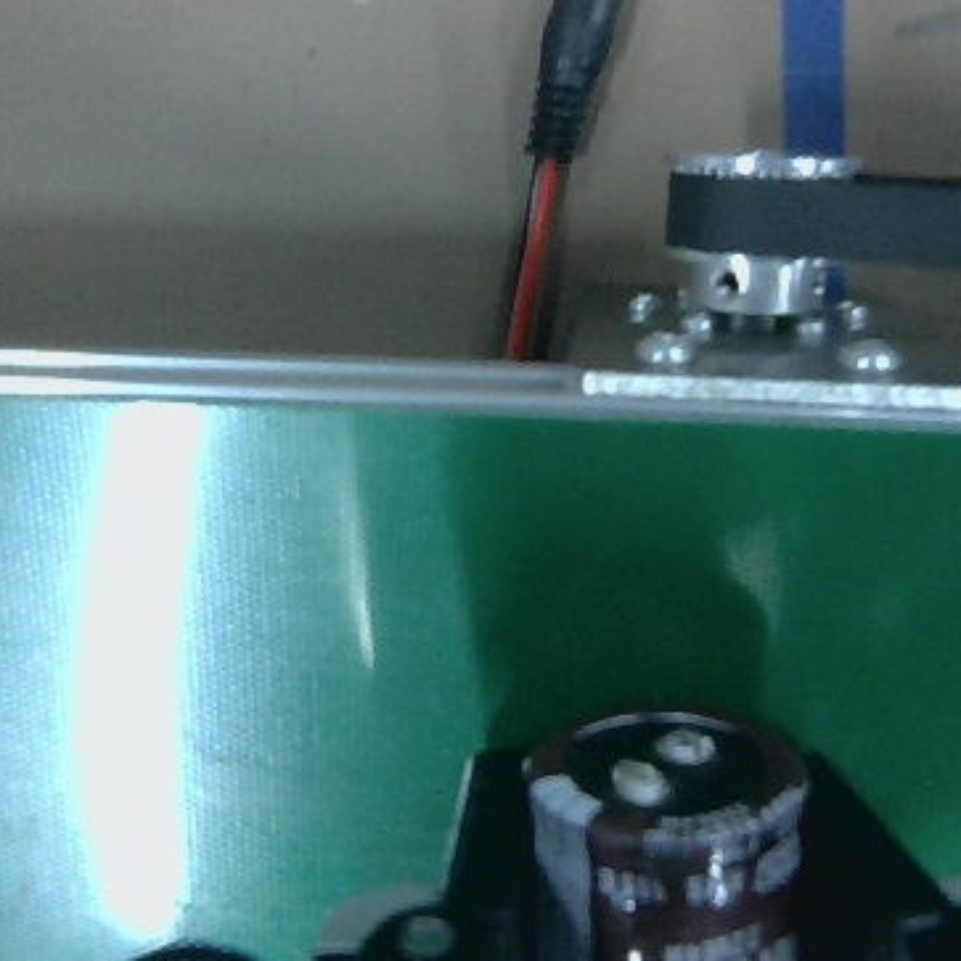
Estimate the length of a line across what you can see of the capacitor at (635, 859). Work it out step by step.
Real span ≈ 2.9 cm
Endpoints: (538, 859), (800, 859)
Apparent span = 800 - 538 = 262 px
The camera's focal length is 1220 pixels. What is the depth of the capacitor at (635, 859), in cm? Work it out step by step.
Depth = focal length * real span / apparent span = 1220 * 2.9 / 262 = 13.5 cm
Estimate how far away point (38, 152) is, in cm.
20.9
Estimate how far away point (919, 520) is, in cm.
14.8
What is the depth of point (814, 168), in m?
0.161
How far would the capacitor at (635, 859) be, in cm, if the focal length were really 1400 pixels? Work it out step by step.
Depth = focal length * real span / apparent span = 1400 * 2.9 / 262 = 15.5 cm
